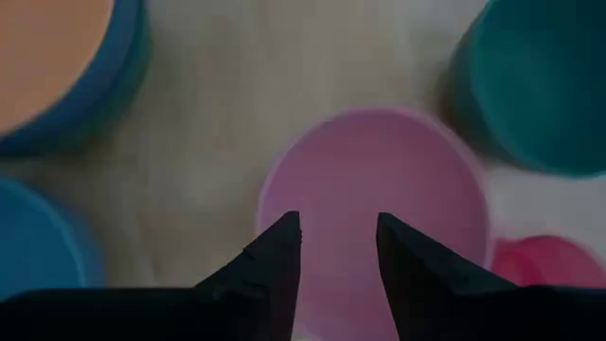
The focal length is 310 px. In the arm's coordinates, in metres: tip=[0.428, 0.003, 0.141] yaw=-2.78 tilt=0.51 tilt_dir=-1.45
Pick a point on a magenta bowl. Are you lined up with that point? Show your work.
Magenta bowl: pixel (380, 161)
Where the gripper would land: (295, 218)
Gap right in the image ≈ 0.062 m
Gap up in the image ≈ 0.043 m
Image right, in the arm's axes = (cos(yaw), sin(yaw)) = (cos(-2.78), sin(-2.78)) = (-0.935, -0.354)
Image up, in the arm's axes = (-sin(yaw), cos(yaw)) = (0.354, -0.935)
Move = gap right * image right + gap up * image up = 0.062 * (-0.935, -0.354) + 0.043 * (0.354, -0.935) = (-0.043, -0.062) m
Target = tip + move = (0.428, 0.003) + (-0.043, -0.062) = (0.385, -0.059) m
Length of the move = sqrt((-0.043)^2 + (-0.062)^2) = 0.075 m
Lined up (within 0.02 m)? 0.075 >= 0.02, so no
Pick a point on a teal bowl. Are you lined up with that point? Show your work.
Teal bowl: pixel (526, 91)
Where the gripper would land: (295, 218)
Gap right in the image ≈ 0.205 m
Gap up in the image ≈ 0.112 m
Image right, in the arm's axes = (cos(yaw), sin(yaw)) = (cos(-2.78), sin(-2.78)) = (-0.935, -0.354)
Image up, in the arm's axes = (-sin(yaw), cos(yaw)) = (0.354, -0.935)
Move = gap right * image right + gap up * image up = 0.205 * (-0.935, -0.354) + 0.112 * (0.354, -0.935) = (-0.152, -0.177) m
Target = tip + move = (0.428, 0.003) + (-0.152, -0.177) = (0.276, -0.174) m
Length of the move = sqrt((-0.152)^2 + (-0.177)^2) = 0.233 m
Lined up (within 0.02 m)? 0.233 >= 0.02, so no
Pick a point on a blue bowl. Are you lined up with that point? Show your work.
Blue bowl: pixel (51, 260)
Where the gripper would land: (295, 218)
Gap right in the image ≈ -0.177 m
Gap up in the image ≈ -0.030 m
Image right, in the arm's axes = (cos(yaw), sin(yaw)) = (cos(-2.78), sin(-2.78)) = (-0.935, -0.354)
Image up, in the arm's axes = (-sin(yaw), cos(yaw)) = (0.354, -0.935)
Move = gap right * image right + gap up * image up = -0.177 * (-0.935, -0.354) + (-0.030) * (0.354, -0.935) = (0.155, 0.091) m
Target = tip + move = (0.428, 0.003) + (0.155, 0.091) = (0.583, 0.094) m
Length of the move = sqrt(0.155^2 + 0.091^2) = 0.180 m
Lined up (within 0.02 m)? 0.180 >= 0.02, so no
